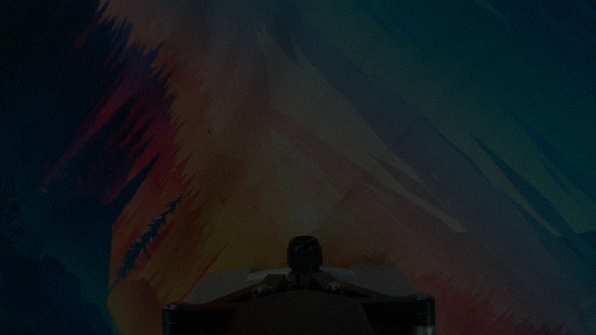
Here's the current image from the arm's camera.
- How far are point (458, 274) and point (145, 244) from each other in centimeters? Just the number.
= 27.1
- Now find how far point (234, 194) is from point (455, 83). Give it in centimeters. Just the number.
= 20.3
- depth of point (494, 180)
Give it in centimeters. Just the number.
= 35.5
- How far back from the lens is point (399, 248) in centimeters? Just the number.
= 36.4
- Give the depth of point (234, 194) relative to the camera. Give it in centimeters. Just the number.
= 35.2
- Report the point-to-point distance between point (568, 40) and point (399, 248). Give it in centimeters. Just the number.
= 21.7
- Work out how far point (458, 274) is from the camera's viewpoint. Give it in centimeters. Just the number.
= 36.8
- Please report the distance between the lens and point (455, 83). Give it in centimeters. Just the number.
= 34.1
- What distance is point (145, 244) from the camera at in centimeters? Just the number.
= 35.7
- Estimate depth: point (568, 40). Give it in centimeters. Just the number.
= 33.8
